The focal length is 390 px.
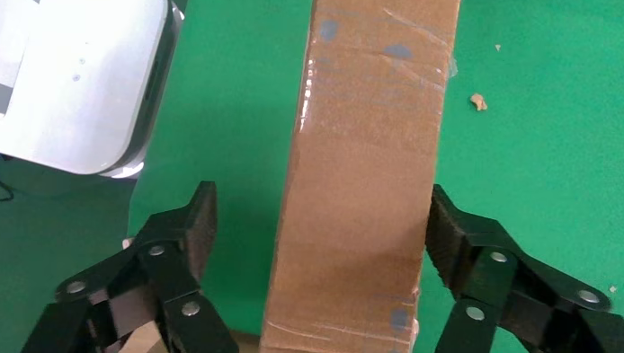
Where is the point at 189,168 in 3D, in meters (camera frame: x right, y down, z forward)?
(-0.125, -0.008, 0.394)

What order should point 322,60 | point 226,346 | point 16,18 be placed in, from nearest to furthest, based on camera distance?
point 226,346 → point 322,60 → point 16,18

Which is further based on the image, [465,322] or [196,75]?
[196,75]

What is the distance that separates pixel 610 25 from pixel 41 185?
117.0 centimetres

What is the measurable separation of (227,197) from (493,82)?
285 mm

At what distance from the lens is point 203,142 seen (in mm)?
396

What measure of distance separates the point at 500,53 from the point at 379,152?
1.069 feet

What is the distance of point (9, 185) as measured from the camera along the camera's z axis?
99.1 cm

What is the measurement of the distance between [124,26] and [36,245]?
2.099 ft

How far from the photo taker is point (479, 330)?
0.086 meters

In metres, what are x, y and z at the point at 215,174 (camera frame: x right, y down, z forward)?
(-0.098, -0.002, 0.393)

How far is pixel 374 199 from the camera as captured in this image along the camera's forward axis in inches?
5.24

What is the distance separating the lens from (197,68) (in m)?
0.402

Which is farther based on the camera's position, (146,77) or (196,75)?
(146,77)

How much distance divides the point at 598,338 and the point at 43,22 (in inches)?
36.32

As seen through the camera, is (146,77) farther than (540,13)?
Yes

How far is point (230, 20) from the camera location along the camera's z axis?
403mm

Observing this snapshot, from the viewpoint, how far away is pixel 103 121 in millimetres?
713

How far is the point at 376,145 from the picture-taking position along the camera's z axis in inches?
5.24

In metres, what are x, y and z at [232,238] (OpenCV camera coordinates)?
(-0.080, 0.062, 0.387)

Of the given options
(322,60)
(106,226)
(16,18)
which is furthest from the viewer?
(106,226)

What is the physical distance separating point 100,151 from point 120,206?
306 mm

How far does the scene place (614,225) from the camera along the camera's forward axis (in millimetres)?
377
